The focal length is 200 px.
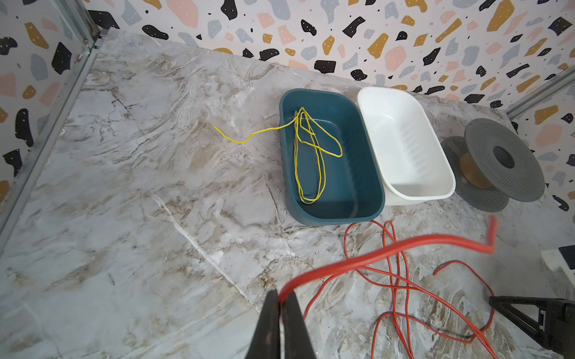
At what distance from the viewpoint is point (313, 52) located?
0.493m

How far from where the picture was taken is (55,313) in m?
0.239

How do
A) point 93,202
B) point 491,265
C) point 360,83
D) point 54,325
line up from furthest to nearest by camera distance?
point 360,83, point 491,265, point 93,202, point 54,325

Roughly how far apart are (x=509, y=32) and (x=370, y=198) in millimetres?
531

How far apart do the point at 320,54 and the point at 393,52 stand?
0.604ft

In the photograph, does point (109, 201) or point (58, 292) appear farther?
point (109, 201)

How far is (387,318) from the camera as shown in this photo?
322mm

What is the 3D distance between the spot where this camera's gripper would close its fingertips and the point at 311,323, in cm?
24.4

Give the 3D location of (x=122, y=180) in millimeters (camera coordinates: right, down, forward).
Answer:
(-249, -13, 311)

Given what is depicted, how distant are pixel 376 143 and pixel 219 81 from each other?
1.207ft

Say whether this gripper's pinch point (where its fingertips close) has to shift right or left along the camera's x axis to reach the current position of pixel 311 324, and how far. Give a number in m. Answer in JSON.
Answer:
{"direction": "right", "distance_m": 0.041}

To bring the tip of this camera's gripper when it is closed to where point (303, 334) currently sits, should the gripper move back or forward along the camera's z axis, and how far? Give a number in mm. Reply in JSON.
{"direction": "back", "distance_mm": 26}

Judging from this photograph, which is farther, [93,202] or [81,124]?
[81,124]

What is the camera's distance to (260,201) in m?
0.349

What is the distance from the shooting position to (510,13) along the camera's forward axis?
0.437 metres

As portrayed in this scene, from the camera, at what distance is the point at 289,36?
18.12 inches

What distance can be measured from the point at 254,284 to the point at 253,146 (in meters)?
0.226

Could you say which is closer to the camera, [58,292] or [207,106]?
[58,292]

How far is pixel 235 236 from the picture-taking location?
0.317m

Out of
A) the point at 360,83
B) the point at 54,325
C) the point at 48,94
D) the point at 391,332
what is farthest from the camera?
the point at 360,83

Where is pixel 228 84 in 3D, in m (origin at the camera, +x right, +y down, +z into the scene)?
(-0.119, -0.210, 0.430)

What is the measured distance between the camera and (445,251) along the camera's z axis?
0.395 meters

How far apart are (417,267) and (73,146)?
1.992 feet

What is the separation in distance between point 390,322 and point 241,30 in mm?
601

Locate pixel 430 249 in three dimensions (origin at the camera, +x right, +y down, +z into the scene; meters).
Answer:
(0.282, 0.108, 0.389)

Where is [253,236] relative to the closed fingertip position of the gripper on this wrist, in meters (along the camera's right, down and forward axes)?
(-0.048, 0.020, 0.229)

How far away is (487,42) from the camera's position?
48.8 cm
